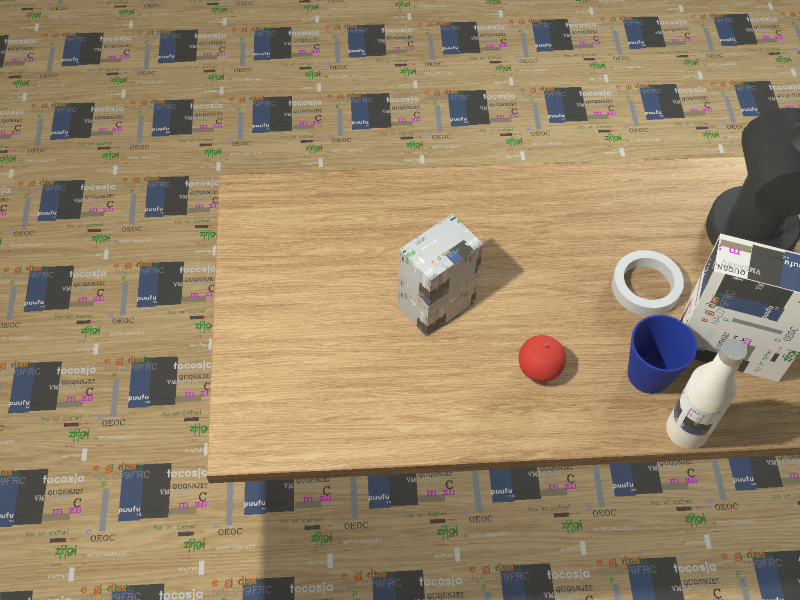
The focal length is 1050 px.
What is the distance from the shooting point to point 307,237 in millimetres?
1639

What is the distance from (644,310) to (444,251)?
336 millimetres

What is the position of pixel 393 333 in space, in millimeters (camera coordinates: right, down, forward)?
(-10, 50, 1550)

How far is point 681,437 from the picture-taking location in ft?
4.730

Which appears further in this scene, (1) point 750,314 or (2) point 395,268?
(2) point 395,268

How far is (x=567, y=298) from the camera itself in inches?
62.49

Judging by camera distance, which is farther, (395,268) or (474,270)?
(395,268)

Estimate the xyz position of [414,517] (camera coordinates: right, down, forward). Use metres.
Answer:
(0.029, 0.437, 2.105)

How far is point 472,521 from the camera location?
210.3cm

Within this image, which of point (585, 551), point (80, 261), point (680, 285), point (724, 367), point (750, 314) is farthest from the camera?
point (80, 261)

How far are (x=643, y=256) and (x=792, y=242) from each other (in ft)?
0.756

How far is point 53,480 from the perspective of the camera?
2.134 meters

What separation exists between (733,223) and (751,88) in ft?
4.154

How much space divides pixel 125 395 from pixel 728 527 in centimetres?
127.8

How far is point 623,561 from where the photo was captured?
6.774 feet

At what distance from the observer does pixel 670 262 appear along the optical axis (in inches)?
62.84

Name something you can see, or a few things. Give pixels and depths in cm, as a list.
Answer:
- box [748, 305]: 139.0 cm
- cup [659, 351]: 151.9 cm

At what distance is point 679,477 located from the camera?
85.05 inches
